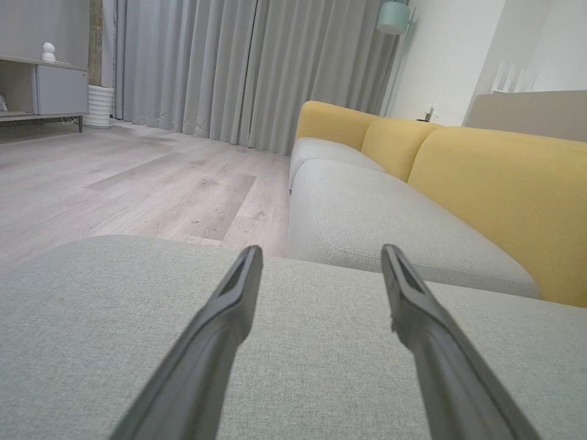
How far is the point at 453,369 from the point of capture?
0.058m

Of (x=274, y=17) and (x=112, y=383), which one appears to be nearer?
(x=112, y=383)

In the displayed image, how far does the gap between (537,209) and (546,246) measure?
0.109 metres

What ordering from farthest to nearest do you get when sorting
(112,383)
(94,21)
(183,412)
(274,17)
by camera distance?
(274,17) > (94,21) > (112,383) > (183,412)

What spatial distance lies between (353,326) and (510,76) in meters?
1.896

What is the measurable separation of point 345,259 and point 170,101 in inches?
137.27

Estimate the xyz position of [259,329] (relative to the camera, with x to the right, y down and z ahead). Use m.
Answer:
(-0.031, 0.100, 0.272)

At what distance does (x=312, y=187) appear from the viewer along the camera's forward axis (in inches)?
40.30

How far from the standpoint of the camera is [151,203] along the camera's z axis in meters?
1.472

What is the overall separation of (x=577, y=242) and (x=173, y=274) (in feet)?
2.700

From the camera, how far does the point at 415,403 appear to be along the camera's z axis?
216mm

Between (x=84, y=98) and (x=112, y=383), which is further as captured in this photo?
(x=84, y=98)

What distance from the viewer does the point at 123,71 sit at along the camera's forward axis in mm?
3328

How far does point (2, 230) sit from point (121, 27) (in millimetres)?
3053

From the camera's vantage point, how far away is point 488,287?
60.2cm

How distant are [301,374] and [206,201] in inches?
58.79

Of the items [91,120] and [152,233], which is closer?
[152,233]

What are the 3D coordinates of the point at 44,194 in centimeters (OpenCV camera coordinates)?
(-105.5, -10.7, 133.3)

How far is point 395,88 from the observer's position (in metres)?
3.091

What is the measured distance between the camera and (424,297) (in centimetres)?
7.7

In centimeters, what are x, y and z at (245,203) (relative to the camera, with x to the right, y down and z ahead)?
(-27.0, -9.5, 173.9)

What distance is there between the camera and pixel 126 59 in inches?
129.53

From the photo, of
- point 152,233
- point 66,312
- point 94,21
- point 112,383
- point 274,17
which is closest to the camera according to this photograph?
point 112,383
